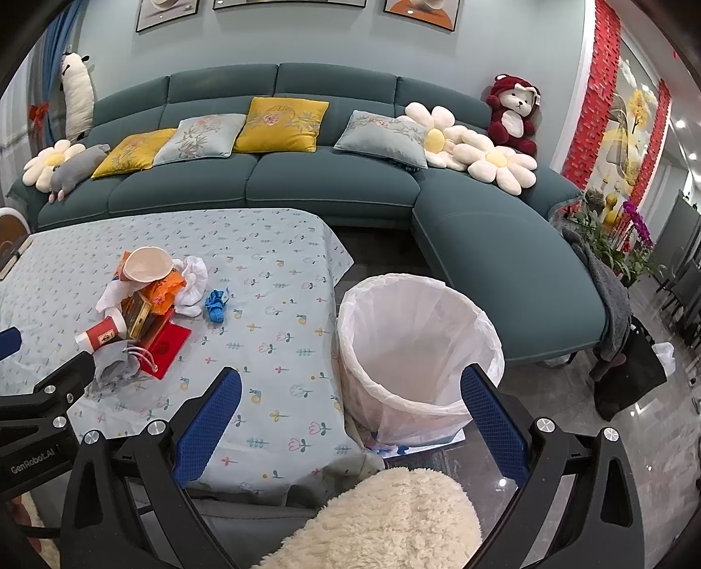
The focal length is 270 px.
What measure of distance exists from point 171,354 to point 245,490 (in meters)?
0.205

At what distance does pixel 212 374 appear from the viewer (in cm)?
30.0

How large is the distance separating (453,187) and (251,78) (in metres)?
1.291

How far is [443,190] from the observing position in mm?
1013

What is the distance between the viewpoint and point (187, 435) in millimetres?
64

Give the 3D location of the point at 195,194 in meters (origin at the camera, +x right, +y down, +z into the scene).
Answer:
(-0.619, -0.393, 0.889)

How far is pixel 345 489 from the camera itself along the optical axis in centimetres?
29.3

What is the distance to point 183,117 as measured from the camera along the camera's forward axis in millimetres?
1101

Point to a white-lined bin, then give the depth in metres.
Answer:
(416, 346), 0.529 metres

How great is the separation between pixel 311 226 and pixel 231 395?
523 mm

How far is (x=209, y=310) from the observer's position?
0.359 metres

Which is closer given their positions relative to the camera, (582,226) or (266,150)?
(266,150)

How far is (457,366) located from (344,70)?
163.2 centimetres

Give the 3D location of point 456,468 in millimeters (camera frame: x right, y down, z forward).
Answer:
(298, 502, 623)

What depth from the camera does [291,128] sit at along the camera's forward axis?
1076 millimetres

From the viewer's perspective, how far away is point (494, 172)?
1.204 meters

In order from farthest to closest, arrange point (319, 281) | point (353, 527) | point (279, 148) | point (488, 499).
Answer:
point (279, 148), point (488, 499), point (319, 281), point (353, 527)

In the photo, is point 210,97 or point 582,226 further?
point 582,226

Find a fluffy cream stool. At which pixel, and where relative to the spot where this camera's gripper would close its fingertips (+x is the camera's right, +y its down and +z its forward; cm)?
(386, 517), offset (2.4, 13.2, 2.3)
